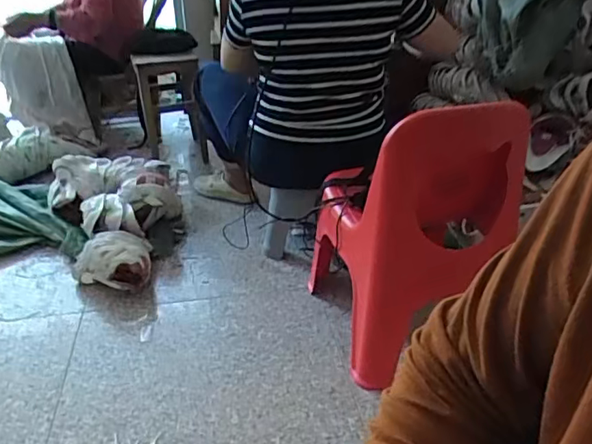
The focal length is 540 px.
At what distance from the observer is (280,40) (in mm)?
1202

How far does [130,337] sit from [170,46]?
3.498 feet

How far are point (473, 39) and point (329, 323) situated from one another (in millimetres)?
1007

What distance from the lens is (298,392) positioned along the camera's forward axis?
1.12 metres

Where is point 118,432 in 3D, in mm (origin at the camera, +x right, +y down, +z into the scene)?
(-337, 399, 1033)

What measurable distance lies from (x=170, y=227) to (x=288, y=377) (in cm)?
64.5

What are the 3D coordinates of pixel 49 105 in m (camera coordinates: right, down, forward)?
(-0.936, -0.444, 2.065)

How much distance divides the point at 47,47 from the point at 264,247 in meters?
1.34

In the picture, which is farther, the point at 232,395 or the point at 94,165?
the point at 94,165

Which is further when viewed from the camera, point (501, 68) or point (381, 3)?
point (501, 68)

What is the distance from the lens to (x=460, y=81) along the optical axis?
5.769 feet

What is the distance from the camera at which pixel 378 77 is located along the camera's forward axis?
127.7 centimetres

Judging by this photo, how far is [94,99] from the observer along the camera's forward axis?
2.27m

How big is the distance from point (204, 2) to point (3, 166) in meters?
0.94

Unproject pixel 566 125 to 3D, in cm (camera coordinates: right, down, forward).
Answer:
(86.2, -30.8, 172.7)

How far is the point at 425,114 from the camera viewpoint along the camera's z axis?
86.1 cm

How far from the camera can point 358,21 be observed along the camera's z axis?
1186 mm

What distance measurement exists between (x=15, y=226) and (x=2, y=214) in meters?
0.07

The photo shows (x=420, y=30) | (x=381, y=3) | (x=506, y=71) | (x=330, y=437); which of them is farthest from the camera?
(x=506, y=71)

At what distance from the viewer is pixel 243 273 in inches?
56.72

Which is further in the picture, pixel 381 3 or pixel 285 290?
pixel 285 290

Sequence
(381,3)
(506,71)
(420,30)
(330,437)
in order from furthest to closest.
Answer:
(506,71), (420,30), (381,3), (330,437)

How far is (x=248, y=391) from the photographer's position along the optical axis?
1119 mm
